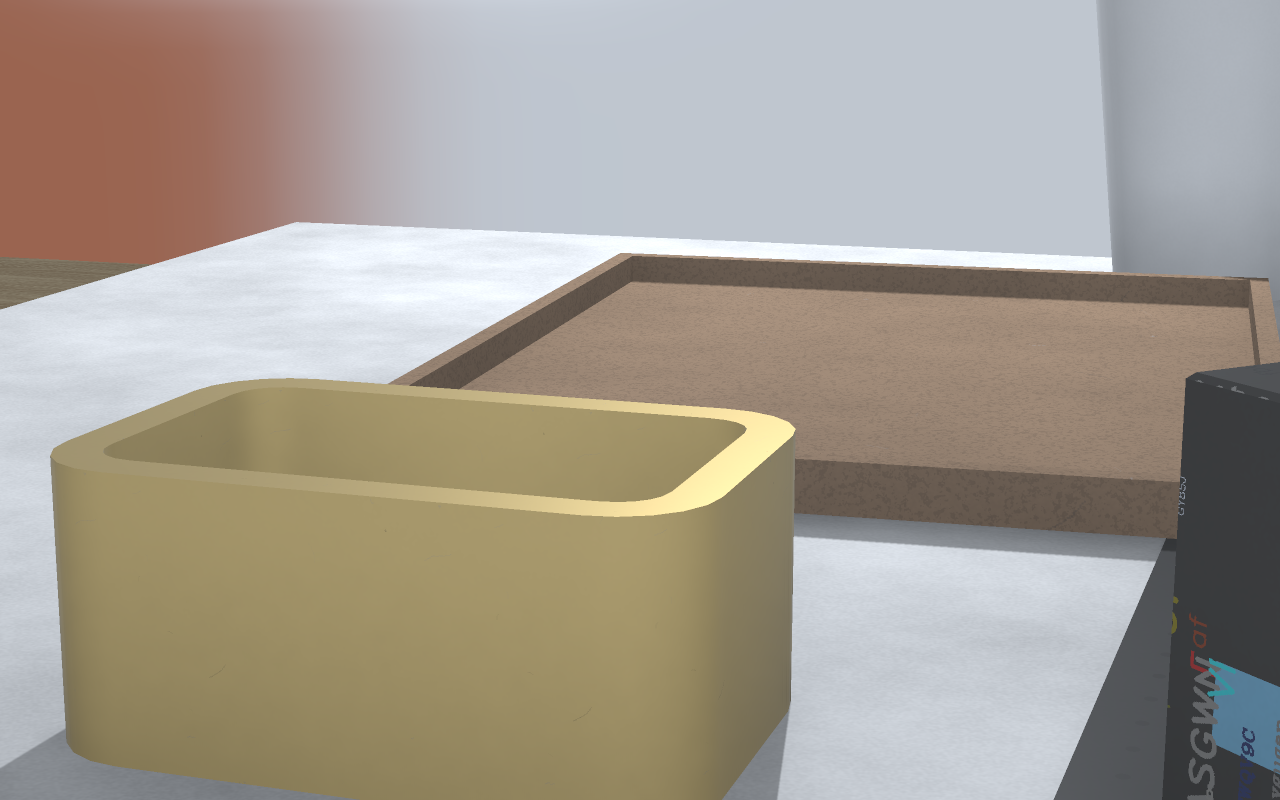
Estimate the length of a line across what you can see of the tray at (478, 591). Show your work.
True size: about 10.4 cm
Edge pixels: (57, 584), (792, 597)
Size in the image = sqrt((792 - 57)^2 + (597 - 584)^2) = 735 px
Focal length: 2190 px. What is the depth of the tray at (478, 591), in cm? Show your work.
Distance = focal length * true size / size in the image = 2190 * 10.4 / 735 = 31.0 cm
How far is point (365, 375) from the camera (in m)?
0.566
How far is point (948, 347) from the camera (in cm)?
57.9
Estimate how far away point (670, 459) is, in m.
0.331
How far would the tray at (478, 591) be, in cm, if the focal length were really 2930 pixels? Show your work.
Distance = focal length * true size / size in the image = 2930 * 10.4 / 735 = 41.5 cm
